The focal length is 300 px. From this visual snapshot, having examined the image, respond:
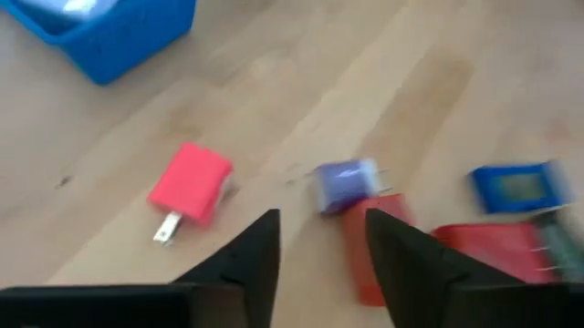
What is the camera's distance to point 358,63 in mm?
260

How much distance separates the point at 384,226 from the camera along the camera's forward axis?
3.45 inches

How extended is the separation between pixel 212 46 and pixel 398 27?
181mm

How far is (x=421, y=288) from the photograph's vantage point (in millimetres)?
68

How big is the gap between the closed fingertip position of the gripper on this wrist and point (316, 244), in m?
0.084

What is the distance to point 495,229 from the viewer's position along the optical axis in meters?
0.185

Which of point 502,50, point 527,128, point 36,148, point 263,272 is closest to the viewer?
point 263,272

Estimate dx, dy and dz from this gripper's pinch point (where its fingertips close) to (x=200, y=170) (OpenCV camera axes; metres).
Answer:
(-0.061, -0.017, 0.050)

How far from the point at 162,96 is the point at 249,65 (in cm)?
7.1

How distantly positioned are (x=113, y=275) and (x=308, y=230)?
11.5cm

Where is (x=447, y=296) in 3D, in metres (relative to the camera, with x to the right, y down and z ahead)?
(0.030, 0.026, 0.058)

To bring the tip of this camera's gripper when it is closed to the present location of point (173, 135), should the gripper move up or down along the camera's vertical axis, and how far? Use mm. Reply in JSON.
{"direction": "up", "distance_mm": 41}

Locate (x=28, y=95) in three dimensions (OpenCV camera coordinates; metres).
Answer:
(-0.177, -0.048, 0.195)

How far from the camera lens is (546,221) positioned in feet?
0.689

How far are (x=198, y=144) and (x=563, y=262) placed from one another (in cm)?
26.1

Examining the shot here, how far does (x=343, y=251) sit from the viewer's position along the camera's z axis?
18.9 centimetres

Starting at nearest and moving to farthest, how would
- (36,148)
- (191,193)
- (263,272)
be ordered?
1. (263,272)
2. (191,193)
3. (36,148)

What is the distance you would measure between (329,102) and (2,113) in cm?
22.1

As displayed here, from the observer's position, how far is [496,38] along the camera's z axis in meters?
0.310

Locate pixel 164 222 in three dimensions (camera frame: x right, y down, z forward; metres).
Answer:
(-0.076, 0.032, 0.172)

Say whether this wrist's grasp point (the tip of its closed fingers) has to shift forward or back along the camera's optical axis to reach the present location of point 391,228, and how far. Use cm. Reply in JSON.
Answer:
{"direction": "back", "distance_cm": 2.4}

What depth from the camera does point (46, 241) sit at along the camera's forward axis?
16.2 cm

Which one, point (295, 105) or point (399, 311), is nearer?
point (399, 311)

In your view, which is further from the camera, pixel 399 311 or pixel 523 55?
pixel 523 55

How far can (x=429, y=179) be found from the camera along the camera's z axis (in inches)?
8.78

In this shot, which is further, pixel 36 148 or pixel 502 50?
pixel 502 50

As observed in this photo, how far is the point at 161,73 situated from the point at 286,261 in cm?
16.5
